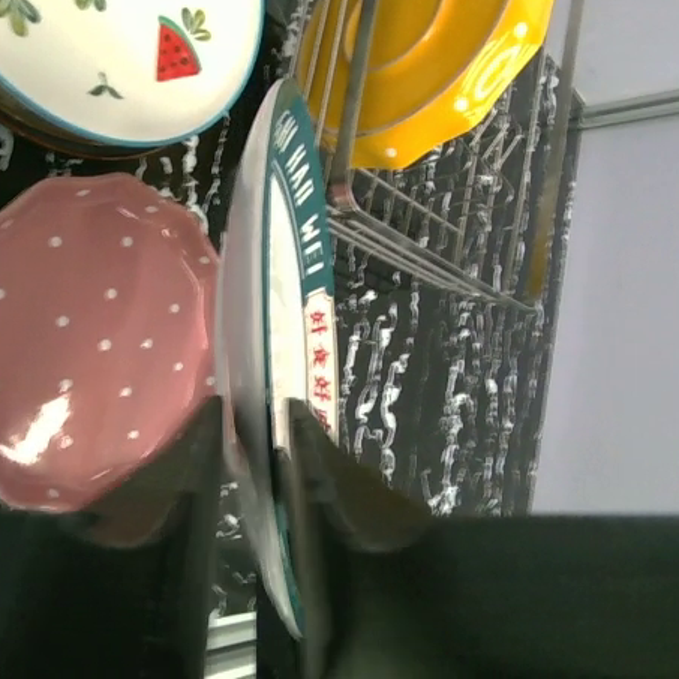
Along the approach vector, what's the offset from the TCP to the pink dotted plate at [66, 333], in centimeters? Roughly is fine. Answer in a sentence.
Ignoring sideways offset, the pink dotted plate at [66, 333] is ahead of the fingertips along the tool axis by 13 cm.
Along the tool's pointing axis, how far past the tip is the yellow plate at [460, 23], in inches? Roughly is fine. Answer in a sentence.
The remaining forward travel before the fingers are even with the yellow plate at [460, 23] is 11 in.
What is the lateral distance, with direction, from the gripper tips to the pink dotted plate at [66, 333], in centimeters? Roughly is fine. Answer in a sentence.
To be in line with the pink dotted plate at [66, 333], the fingertips should slide 11 cm left.
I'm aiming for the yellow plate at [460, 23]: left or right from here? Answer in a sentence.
Relative to my fingers, the yellow plate at [460, 23] is on my right.
